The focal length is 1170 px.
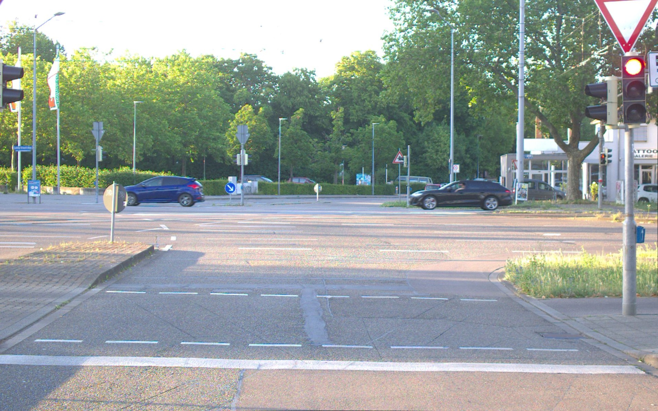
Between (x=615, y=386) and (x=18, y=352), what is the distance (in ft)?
17.2

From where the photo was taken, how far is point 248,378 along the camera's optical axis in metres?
9.54

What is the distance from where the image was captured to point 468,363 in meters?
10.7

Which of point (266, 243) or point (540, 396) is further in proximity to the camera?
point (266, 243)

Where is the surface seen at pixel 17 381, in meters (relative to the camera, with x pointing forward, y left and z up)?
(9.16, 2.41, -1.39)

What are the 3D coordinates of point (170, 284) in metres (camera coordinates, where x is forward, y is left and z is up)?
(17.21, 2.29, -1.21)

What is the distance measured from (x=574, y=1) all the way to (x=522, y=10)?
3174 mm

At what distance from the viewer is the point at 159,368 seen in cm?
987

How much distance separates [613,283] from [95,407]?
36.9 feet

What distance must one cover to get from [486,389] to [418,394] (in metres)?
0.63

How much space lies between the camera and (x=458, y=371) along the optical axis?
1005 cm

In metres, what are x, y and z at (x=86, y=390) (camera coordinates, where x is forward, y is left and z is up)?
(8.76, 1.80, -1.41)

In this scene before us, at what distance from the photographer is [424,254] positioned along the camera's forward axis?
80.7ft

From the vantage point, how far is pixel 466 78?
241 ft

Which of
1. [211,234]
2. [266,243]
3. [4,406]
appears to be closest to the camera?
[4,406]

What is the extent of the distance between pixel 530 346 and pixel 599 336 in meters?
1.34

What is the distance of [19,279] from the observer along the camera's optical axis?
1666 cm

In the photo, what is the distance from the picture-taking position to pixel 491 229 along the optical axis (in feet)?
106

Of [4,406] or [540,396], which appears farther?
[540,396]

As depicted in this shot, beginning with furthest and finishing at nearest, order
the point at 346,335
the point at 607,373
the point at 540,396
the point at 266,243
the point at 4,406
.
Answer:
the point at 266,243, the point at 346,335, the point at 607,373, the point at 540,396, the point at 4,406

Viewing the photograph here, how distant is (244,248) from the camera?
82.6ft

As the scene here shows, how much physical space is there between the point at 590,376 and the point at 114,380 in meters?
4.00
